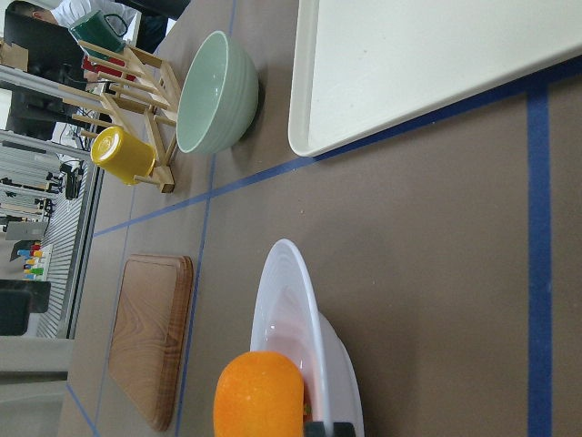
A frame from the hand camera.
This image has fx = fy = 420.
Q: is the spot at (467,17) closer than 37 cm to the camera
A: Yes.
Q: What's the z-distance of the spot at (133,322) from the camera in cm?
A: 65.1
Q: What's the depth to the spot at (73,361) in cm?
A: 106.4
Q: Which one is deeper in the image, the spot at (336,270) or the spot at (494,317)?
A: spot at (336,270)
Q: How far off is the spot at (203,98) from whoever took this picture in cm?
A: 51.1
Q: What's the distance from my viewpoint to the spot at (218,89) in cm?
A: 50.5
